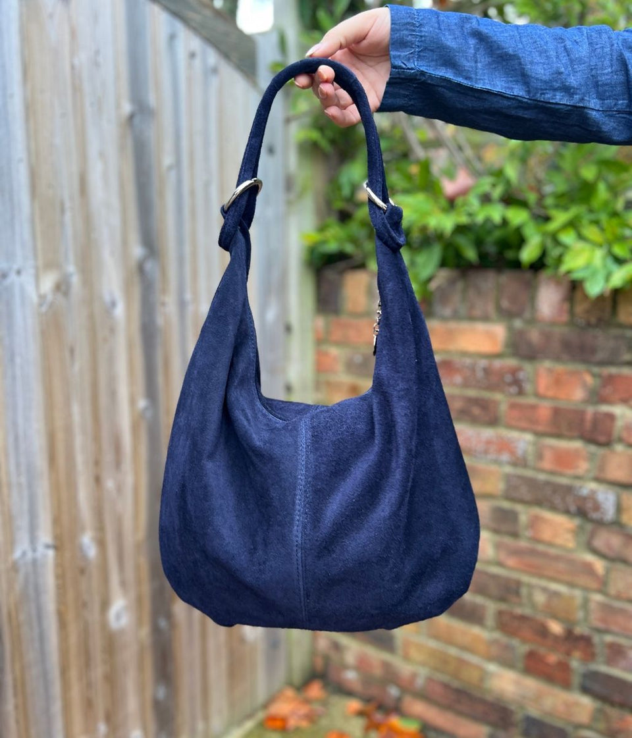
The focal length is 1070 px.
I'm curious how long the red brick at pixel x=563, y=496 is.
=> Best guess, 20.4 cm.
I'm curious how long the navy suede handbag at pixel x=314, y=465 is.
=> Best guess, 58.3 cm.
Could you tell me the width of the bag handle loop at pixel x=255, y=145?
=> 14.2 cm
